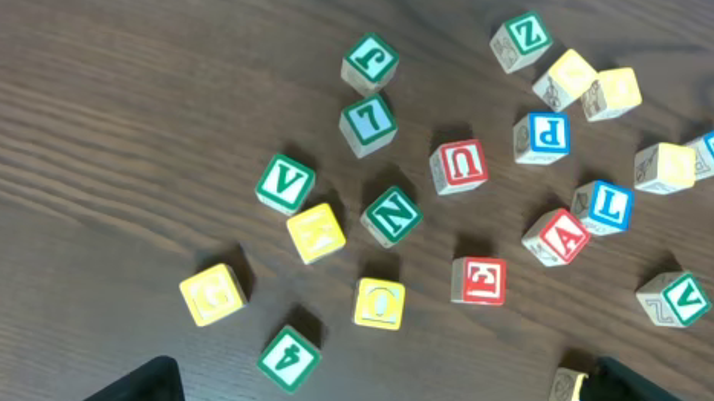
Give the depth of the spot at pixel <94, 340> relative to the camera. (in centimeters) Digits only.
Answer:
32.8
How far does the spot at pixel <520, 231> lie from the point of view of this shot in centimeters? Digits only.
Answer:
36.9
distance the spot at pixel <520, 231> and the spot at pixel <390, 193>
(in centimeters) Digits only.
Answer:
11.0
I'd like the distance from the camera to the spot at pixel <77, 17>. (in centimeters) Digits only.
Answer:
37.0
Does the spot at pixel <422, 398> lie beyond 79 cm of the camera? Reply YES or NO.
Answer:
NO
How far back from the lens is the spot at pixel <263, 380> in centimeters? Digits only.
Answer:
33.3
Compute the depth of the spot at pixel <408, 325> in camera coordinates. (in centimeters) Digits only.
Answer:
34.8
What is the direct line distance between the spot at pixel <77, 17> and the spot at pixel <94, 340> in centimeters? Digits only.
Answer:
23.0
